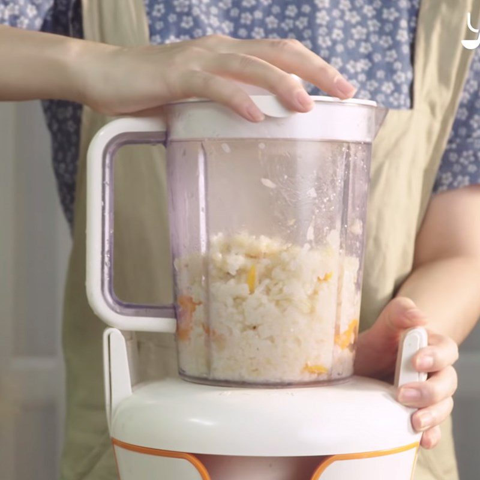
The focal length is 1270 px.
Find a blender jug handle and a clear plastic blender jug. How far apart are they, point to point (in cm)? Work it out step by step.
Blender jug handle: at (104, 228), depth ≈ 79.3 cm
Clear plastic blender jug: at (250, 237), depth ≈ 78.1 cm
Gap in the image plane ≈ 9.1 cm
Depth gap = 79.3 − 78.1 = 1.2 cm
Total distance = √(gap in the image plane² + depth gap²) = √(9.1² + 1.2²) = 9.2 cm
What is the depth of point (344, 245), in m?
0.806
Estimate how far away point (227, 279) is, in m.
0.776
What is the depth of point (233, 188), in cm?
79.3
